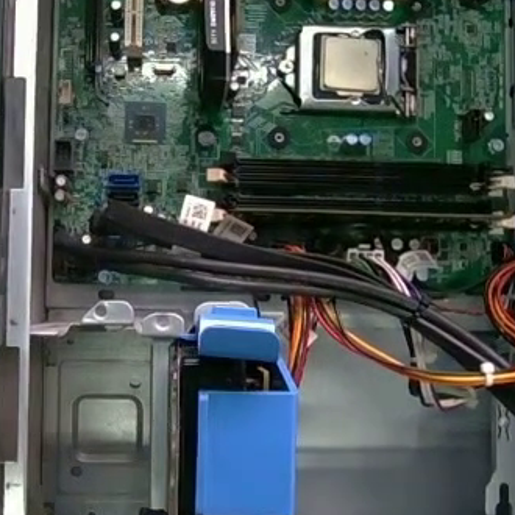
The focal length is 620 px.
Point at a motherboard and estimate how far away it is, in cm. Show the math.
Pixel: (281, 75)
Edge pixels: (55, 99), (506, 99)
Size in the image = 506 - 55 = 451 px
Real size ≈ 24.3 cm
Depth = focal length * real size / size in the image = 620 * 24.3 / 451 = 33.4 cm
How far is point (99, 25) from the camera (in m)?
0.32
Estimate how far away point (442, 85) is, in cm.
33.2
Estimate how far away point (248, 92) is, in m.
0.33
